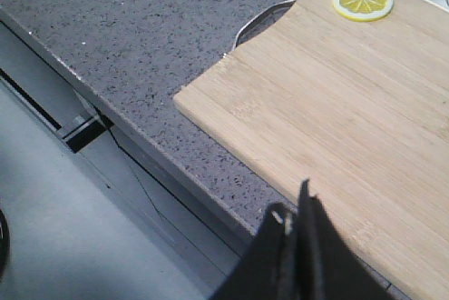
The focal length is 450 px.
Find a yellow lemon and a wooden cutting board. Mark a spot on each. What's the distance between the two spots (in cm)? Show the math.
Yellow lemon: pixel (359, 0), depth ≈ 42.8 cm
Wooden cutting board: pixel (432, 135), depth ≈ 34.4 cm
Gap across the image ≈ 13.1 cm
Depth gap = 42.8 - 34.4 = 8.4 cm
Total distance = √(gap across the image² + depth gap²) = √(13.1² + 8.4²) = 15.6 cm
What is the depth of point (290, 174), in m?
0.325
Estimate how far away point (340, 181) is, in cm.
32.1
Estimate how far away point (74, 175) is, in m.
1.258
